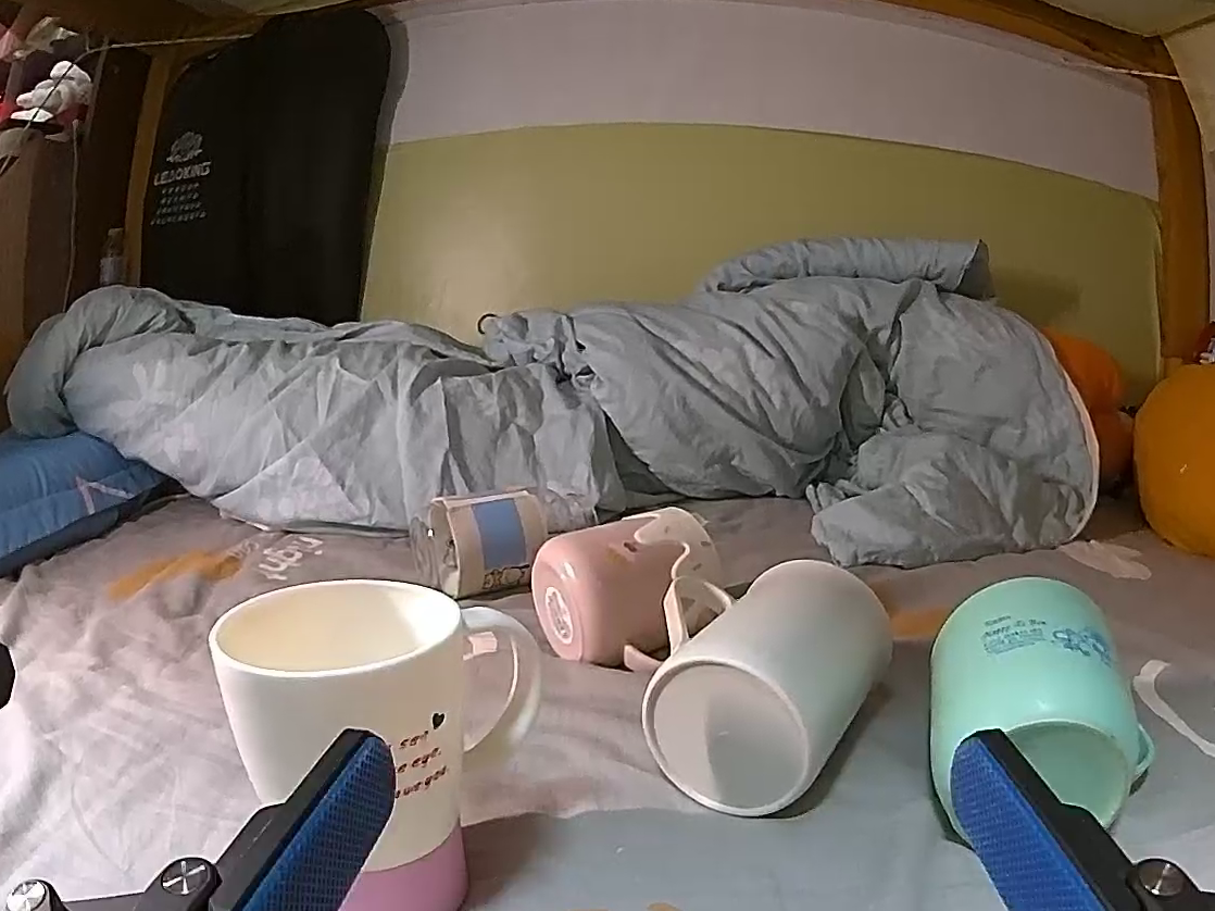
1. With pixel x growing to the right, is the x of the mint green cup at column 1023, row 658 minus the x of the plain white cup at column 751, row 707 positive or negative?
positive
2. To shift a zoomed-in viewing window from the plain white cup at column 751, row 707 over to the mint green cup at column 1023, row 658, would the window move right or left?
right
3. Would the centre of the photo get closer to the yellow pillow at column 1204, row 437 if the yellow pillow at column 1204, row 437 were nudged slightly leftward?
yes
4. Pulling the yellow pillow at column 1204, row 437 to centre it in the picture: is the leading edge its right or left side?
left
